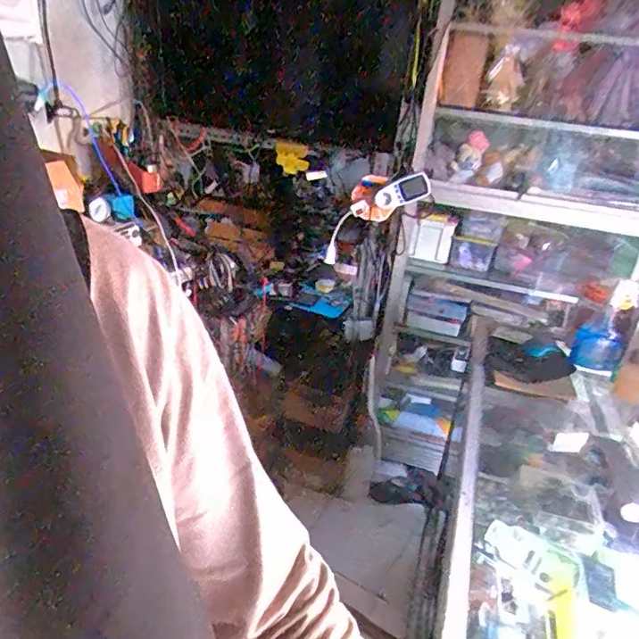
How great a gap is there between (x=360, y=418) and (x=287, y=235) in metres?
0.71

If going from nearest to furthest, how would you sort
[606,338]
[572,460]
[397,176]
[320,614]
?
[320,614] → [606,338] → [572,460] → [397,176]

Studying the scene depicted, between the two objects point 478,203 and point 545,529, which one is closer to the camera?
point 545,529

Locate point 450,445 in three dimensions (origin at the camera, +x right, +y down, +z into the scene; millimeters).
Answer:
(497, 480, 1911)

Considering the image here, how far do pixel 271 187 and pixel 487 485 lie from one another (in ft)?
3.88

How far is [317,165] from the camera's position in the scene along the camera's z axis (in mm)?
1591

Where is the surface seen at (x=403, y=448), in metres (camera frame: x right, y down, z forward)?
(0.345, 0.527, 2.056)

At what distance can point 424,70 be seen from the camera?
147.1 cm

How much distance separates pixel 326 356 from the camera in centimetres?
184.3

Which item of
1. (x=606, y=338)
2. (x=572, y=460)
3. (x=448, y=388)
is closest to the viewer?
(x=606, y=338)

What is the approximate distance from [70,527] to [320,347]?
1.70 metres

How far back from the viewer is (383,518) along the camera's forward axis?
5.590ft

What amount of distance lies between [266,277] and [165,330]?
1570 millimetres

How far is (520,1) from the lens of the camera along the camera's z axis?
1433 mm

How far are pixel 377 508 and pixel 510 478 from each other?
82.7 centimetres

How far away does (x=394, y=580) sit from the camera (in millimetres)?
1538

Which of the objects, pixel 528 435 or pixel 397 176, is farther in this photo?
pixel 397 176

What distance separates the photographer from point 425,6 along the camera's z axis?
4.887ft

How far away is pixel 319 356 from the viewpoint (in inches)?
72.79

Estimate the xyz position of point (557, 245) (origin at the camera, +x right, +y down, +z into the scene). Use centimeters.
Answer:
(85.7, -26.5, 181.2)

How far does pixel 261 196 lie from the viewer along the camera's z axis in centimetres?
177.4

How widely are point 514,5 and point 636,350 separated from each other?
1.06m

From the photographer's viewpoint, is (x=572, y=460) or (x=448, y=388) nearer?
(x=572, y=460)
